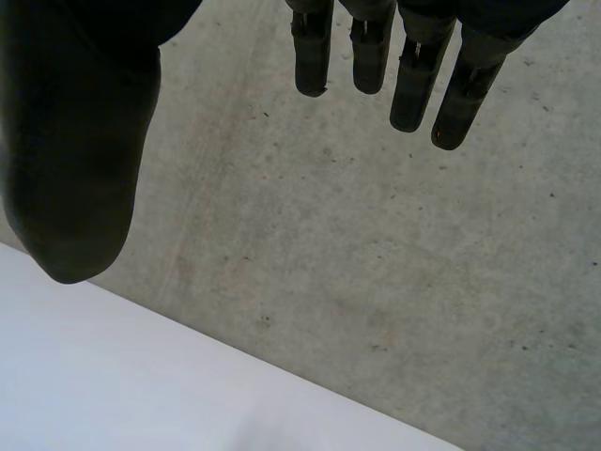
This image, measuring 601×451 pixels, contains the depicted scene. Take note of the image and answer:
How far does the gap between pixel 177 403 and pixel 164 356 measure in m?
0.101

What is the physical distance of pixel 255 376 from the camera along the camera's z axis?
63.5 cm

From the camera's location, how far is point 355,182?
64.9 centimetres

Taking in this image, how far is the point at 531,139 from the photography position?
60.2 cm

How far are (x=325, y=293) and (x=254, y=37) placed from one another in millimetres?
477

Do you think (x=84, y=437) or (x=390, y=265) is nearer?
(x=84, y=437)

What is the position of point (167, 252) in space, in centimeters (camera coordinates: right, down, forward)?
(-24.7, 5.7, 70.6)

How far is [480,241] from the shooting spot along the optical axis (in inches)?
24.62

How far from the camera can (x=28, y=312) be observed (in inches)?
22.85

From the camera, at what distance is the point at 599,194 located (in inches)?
23.34

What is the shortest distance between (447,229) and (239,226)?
0.366 metres

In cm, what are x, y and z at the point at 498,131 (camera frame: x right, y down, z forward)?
(33.3, -15.1, 60.8)

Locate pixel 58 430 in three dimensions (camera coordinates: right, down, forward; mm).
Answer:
(-260, 228, 400)

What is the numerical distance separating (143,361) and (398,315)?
428 mm

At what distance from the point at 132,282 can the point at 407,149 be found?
0.569 m

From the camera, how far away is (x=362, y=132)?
641 mm

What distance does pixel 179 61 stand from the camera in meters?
0.678

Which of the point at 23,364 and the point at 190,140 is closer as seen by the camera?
the point at 23,364

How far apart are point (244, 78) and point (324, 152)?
7.77 inches

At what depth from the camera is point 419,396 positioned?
66.0cm

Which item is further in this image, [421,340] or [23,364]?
[421,340]
